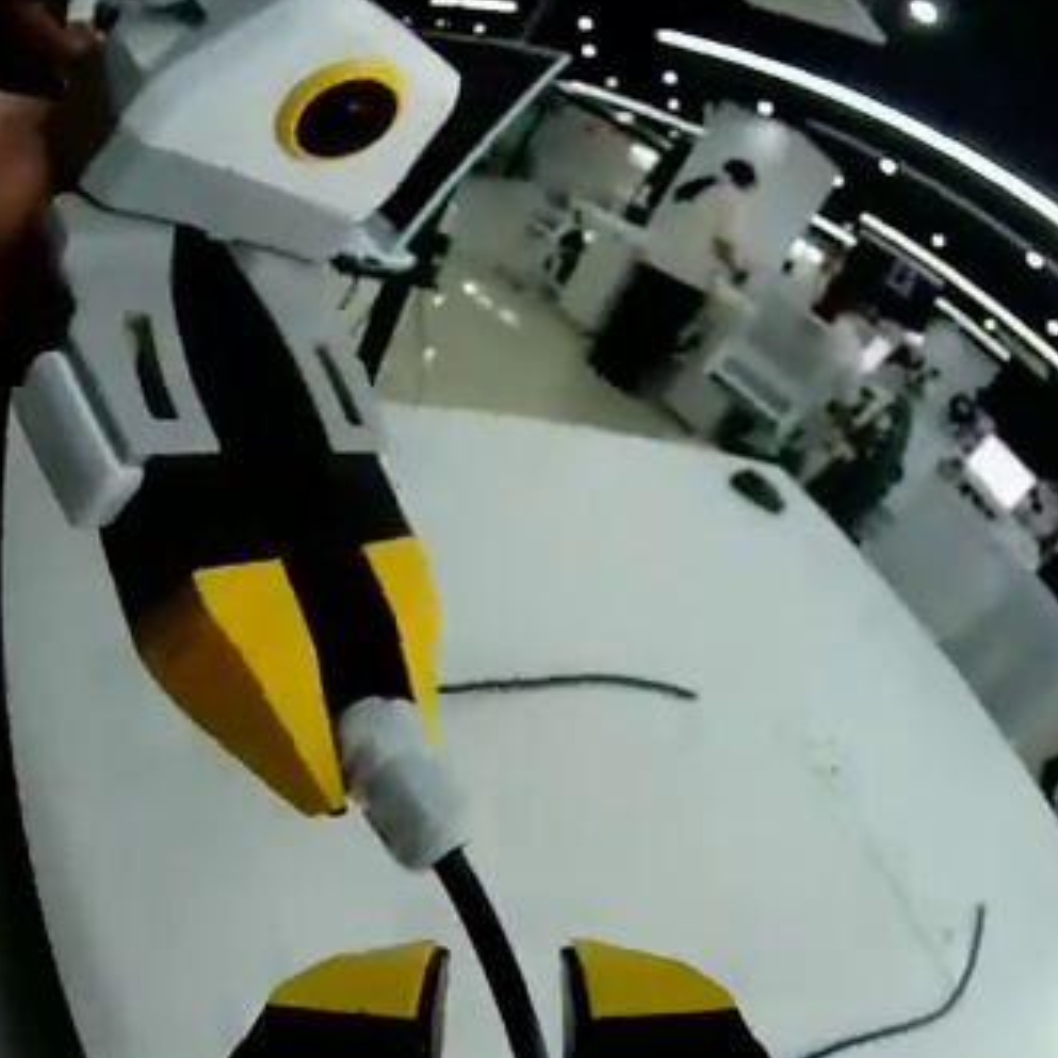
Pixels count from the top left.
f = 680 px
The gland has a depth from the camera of 11.6 centimetres.
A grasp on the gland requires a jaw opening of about 1.7 centimetres.
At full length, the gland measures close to 3.2 centimetres.
